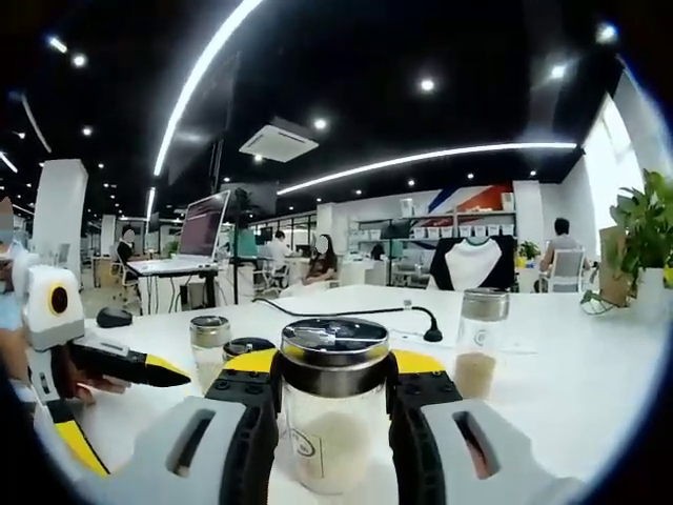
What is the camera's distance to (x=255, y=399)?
0.210 feet

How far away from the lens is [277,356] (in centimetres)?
9.9

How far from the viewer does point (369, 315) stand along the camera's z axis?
0.548 metres

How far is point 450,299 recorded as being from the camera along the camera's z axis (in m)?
0.682

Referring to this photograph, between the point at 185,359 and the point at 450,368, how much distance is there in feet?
1.286

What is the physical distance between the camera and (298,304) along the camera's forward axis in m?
0.647

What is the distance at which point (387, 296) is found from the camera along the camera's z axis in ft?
2.551

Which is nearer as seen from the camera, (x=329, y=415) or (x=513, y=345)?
(x=329, y=415)

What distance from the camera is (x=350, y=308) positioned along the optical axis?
613 mm

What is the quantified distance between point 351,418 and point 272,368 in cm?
4.8

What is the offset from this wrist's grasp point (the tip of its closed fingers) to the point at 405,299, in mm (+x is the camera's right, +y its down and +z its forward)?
(225, 102, 583)

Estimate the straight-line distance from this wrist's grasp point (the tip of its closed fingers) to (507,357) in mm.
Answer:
310

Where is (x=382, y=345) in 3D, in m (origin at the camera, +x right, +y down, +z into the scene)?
(0.021, 0.042, 0.093)

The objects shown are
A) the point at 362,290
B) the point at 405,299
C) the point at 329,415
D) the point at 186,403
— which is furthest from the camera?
the point at 362,290

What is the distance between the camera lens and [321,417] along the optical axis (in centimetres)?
8.9

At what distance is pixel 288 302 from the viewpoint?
66.7 centimetres

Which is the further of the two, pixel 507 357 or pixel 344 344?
pixel 507 357

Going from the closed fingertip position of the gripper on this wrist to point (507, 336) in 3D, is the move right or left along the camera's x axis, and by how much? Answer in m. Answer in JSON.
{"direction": "right", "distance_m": 0.331}

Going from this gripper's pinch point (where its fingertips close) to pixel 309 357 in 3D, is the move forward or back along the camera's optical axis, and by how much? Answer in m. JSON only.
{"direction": "back", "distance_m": 0.041}

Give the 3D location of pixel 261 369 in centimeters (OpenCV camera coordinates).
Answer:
(-3.2, 5.1, 8.4)

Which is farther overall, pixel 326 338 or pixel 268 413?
pixel 326 338

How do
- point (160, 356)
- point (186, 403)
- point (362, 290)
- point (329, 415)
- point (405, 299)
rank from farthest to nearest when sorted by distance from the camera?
point (362, 290), point (405, 299), point (160, 356), point (329, 415), point (186, 403)

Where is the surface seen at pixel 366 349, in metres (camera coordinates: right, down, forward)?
(0.013, 0.042, 0.088)

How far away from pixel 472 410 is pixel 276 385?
8.1 centimetres

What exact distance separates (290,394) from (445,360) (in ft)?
0.940

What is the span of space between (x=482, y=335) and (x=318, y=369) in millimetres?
197

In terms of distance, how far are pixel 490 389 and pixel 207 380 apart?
0.333 m
